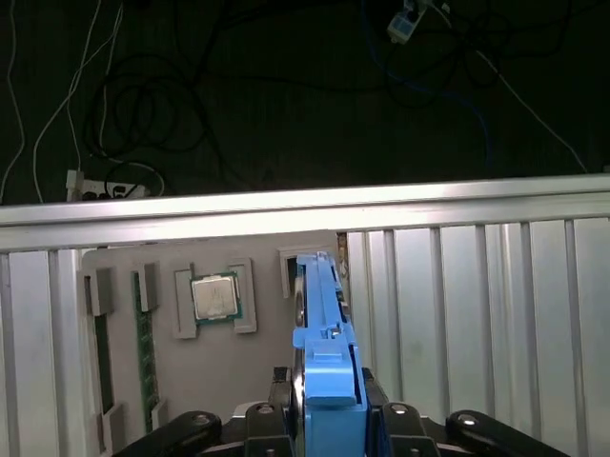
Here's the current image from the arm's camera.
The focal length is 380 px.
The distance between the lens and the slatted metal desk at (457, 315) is 32.2 cm.
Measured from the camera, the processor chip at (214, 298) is 29.8 cm away.
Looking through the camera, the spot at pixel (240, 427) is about 10.9 cm away.
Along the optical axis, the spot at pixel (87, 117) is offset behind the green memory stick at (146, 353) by 83.7 cm.
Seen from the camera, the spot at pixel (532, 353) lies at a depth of 32.5 cm.
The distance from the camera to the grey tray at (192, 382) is 30.3 cm.
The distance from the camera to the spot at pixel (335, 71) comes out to 115.7 cm.
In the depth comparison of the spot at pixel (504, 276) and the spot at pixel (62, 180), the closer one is the spot at pixel (504, 276).
